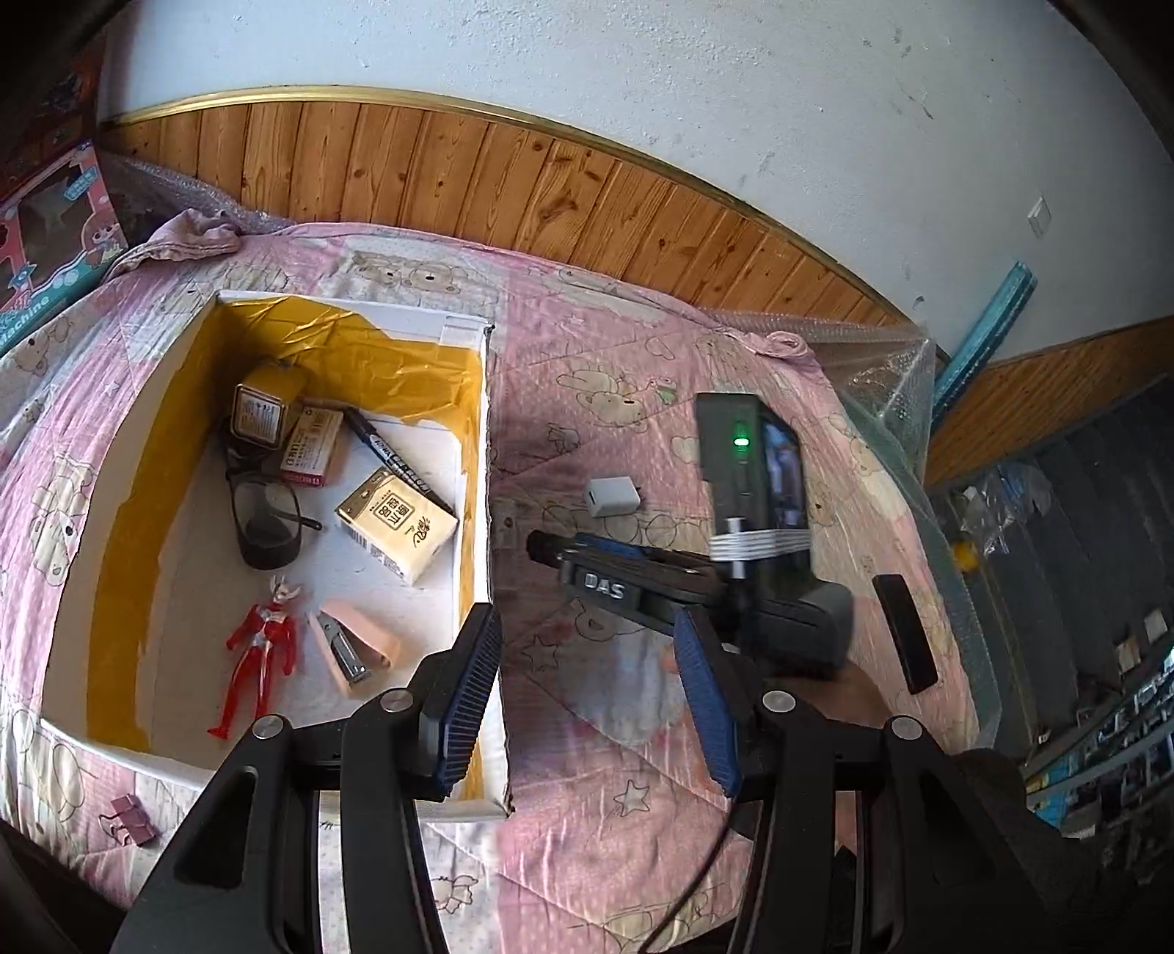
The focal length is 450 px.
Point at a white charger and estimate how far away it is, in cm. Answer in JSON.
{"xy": [609, 494], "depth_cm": 39.6}
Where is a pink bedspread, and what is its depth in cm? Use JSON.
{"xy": [596, 369], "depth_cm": 53.1}
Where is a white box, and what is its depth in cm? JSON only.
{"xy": [205, 588], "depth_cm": 22.5}
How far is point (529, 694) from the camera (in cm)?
28.5
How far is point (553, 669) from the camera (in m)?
0.303
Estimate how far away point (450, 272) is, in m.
0.546
